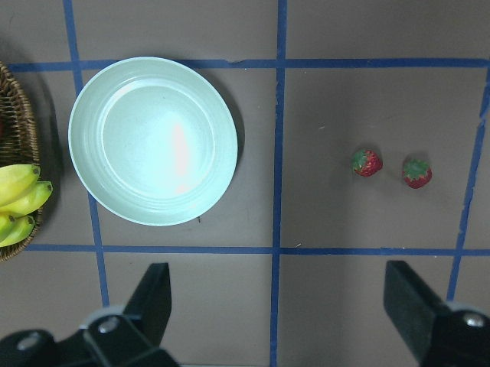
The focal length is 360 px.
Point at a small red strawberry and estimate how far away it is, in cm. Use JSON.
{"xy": [366, 164], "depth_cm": 41.0}
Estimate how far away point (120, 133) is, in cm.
43.1
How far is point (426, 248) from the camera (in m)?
0.467
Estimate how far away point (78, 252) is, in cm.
48.6
